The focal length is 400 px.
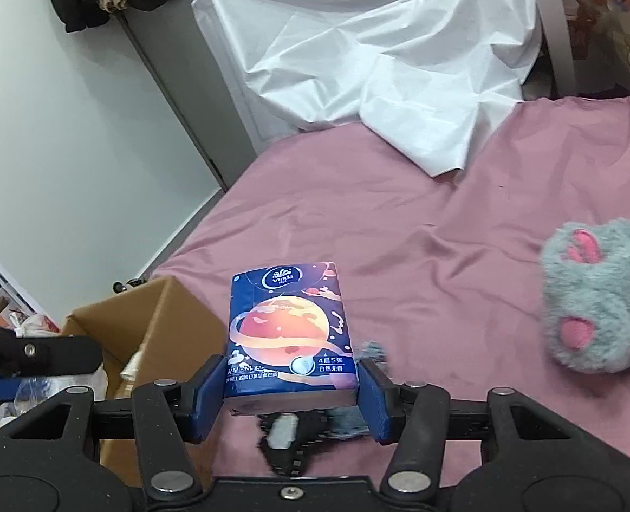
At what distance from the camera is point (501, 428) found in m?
0.072

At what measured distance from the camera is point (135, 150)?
136.8 centimetres

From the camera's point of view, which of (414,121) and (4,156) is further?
(4,156)

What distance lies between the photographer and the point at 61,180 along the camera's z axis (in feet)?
3.771

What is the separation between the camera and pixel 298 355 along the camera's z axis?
132 millimetres

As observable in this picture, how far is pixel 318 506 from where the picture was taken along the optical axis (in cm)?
5.2

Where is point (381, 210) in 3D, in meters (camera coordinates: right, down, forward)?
(0.067, -0.046, 0.401)

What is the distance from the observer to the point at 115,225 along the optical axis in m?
1.329

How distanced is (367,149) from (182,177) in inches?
47.82

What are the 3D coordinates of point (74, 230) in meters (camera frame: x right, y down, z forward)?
(-0.815, -0.092, 1.202)

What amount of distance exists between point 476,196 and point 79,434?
34.8cm

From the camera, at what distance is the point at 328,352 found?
0.434ft

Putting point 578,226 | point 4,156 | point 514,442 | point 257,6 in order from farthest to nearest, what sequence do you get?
1. point 4,156
2. point 257,6
3. point 578,226
4. point 514,442

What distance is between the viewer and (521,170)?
1.135 ft

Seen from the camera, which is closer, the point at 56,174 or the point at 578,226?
the point at 578,226

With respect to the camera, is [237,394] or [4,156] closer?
[237,394]

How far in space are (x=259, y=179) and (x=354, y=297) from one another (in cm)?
32.4

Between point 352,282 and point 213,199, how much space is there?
1425 mm

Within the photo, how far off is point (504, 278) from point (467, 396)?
0.318 ft

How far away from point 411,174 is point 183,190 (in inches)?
51.62

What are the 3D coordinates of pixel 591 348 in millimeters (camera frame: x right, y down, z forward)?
(128, 41, 151)

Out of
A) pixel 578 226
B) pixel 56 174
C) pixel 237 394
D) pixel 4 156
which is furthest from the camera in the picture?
pixel 56 174

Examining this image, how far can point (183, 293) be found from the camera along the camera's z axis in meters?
0.302
